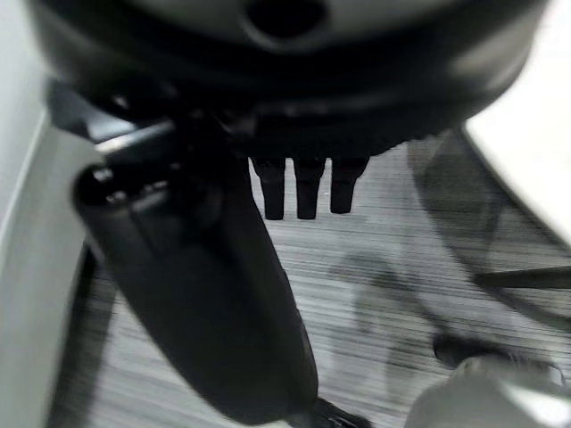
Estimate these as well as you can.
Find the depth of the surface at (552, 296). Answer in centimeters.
approximately 49.1 centimeters
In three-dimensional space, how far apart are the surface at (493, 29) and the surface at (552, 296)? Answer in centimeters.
approximately 65.5 centimeters
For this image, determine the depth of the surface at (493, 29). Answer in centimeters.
approximately 5.0 centimeters
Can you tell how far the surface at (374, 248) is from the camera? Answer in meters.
approximately 0.600 meters
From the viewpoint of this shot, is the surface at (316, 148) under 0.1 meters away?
yes
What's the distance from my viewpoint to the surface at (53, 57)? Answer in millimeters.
approximately 50 millimeters
